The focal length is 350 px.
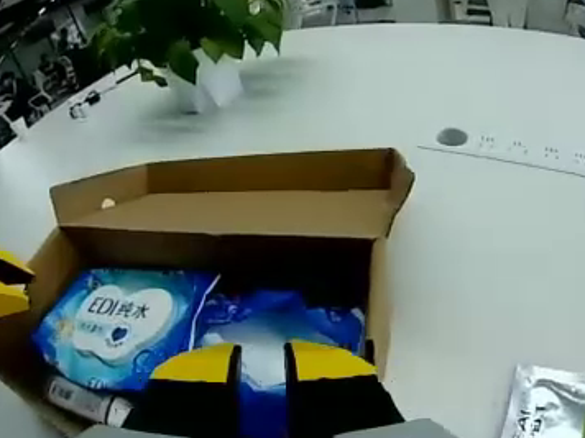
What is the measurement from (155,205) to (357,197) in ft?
0.64

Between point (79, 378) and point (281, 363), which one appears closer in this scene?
point (281, 363)

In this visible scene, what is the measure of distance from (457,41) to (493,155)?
1.439ft

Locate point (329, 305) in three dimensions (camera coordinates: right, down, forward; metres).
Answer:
(0.023, 0.054, 0.208)

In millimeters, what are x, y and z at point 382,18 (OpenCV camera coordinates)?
(1120, -2348, 3528)

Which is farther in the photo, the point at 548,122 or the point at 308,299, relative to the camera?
the point at 548,122

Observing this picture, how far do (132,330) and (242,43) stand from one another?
0.51 metres

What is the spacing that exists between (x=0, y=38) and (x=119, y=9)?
6156mm

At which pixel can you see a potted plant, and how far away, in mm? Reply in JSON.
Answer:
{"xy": [194, 15], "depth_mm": 470}

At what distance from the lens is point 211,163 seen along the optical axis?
371mm

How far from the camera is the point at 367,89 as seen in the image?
1.734 ft

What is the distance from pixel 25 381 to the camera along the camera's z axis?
8.39 inches

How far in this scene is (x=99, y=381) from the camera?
198 millimetres

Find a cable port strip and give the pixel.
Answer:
[523, 153]

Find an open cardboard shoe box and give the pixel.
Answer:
(229, 191)

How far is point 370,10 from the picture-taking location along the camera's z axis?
12.249ft

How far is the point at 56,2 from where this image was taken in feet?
13.17

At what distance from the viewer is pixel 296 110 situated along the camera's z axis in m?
0.53

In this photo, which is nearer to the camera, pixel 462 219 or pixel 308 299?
pixel 308 299

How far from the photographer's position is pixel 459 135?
1.246 feet
